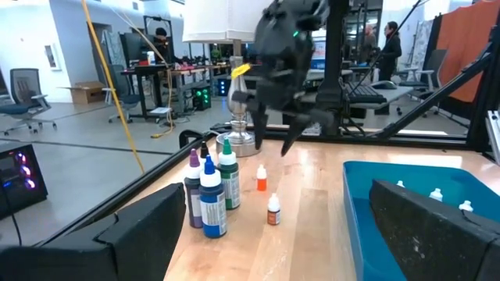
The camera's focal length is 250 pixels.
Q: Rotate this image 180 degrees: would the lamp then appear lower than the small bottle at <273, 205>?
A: yes
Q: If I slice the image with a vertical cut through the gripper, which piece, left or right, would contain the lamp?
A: left
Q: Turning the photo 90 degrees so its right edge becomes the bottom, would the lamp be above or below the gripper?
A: above
